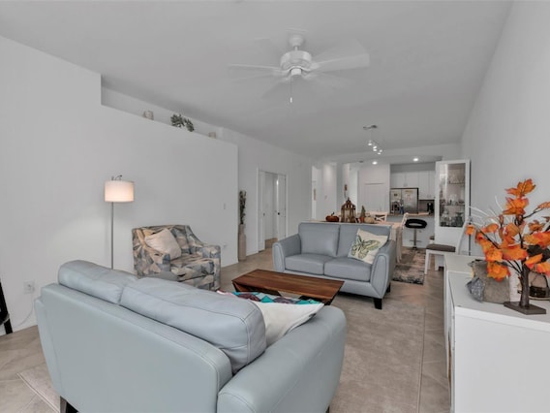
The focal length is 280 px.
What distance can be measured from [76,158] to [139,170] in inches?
31.8

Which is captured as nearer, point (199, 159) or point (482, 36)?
point (482, 36)

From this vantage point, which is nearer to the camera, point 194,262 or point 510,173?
point 510,173

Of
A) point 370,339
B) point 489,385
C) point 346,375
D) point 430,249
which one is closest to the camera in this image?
point 489,385

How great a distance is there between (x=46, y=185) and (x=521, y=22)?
14.1ft

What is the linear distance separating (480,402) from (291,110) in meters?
4.18

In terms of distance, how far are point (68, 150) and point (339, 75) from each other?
3213 mm

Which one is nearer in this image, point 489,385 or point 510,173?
point 489,385

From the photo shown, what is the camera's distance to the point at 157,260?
10.8 feet

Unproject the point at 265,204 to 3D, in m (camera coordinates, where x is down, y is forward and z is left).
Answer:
(-0.06, 7.39, 0.25)

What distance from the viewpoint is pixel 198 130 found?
5.23 metres

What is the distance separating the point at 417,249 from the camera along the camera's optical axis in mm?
7451

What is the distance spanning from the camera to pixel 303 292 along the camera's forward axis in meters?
2.63

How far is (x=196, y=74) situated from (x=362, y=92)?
2.20 m

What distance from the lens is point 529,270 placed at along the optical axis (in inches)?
49.0

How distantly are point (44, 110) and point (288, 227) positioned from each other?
6.10 m

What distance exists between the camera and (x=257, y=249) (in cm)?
664

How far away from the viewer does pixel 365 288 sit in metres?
3.34

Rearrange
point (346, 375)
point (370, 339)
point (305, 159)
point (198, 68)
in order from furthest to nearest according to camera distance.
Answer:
point (305, 159) → point (198, 68) → point (370, 339) → point (346, 375)

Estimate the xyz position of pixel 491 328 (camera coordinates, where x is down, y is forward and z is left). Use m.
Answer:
(0.52, 1.25, -0.92)

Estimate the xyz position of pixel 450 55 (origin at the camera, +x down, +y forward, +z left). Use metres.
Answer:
(-1.53, 2.96, -1.78)

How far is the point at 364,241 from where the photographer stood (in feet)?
12.1

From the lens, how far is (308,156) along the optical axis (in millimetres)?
8988
